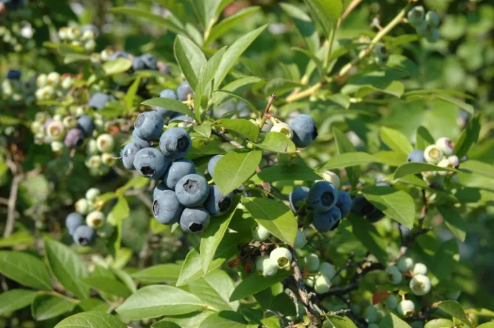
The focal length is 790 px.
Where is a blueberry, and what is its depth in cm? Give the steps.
Location: (150, 163)
Endpoints: (135, 154), (166, 171)
Apparent size = sqrt((166 - 135)^2 + (171 - 154)^2) = 35 px
Physical size: about 1.6 cm
Depth = focal length * physical size / apparent size = 790 * 1.6 / 35 = 36.1 cm
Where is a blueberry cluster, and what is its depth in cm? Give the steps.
Location: (173, 174)
Endpoints: (136, 119), (207, 227)
Apparent size = sqrt((207 - 136)^2 + (227 - 119)^2) = 129 px
Physical size: about 5.8 cm
Depth = focal length * physical size / apparent size = 790 * 5.8 / 129 = 35.5 cm
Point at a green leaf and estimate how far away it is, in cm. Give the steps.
Location: (158, 303)
Endpoints: (116, 308), (199, 299)
Apparent size = sqrt((199 - 116)^2 + (308 - 299)^2) = 83 px
Physical size: about 4.4 cm
Depth = focal length * physical size / apparent size = 790 * 4.4 / 83 = 41.9 cm
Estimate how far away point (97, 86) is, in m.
0.54
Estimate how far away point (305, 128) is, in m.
0.38
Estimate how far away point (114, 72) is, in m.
0.52
